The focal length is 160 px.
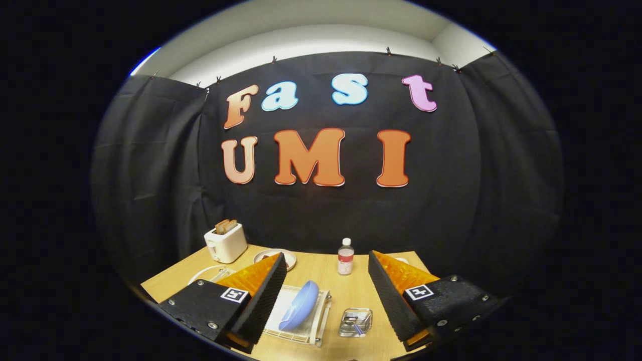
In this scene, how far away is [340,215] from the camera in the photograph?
0.758 m

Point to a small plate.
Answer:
(263,255)

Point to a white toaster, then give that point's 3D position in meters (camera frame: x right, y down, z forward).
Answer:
(225, 242), at (-0.420, 0.272, 0.565)

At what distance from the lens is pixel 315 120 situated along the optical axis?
0.720 m

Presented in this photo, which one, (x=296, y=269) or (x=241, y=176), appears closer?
(x=296, y=269)

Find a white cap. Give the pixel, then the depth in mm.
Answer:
[346,242], 533 mm

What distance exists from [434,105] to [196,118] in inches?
59.02

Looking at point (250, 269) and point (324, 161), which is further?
point (324, 161)

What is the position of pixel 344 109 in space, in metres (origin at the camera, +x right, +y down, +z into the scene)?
(0.089, -0.416, 0.688)

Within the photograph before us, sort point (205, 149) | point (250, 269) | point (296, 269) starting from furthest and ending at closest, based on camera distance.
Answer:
point (205, 149)
point (296, 269)
point (250, 269)

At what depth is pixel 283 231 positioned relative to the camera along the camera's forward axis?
0.830m

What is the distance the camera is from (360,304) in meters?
0.385

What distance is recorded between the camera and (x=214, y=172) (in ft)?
2.860

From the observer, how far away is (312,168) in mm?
745

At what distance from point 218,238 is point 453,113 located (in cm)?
132.9

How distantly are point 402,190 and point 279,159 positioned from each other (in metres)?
0.610

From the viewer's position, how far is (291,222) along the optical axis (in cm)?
81.1

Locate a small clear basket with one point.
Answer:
(355, 322)

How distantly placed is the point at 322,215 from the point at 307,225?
106 millimetres

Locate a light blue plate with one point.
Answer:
(301, 305)

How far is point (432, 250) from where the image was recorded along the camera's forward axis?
27.61 inches

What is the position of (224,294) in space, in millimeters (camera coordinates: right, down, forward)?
(-56, 69, 58)

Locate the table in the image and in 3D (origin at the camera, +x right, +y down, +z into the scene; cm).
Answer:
(326,273), at (0.4, 39.8, 57.4)
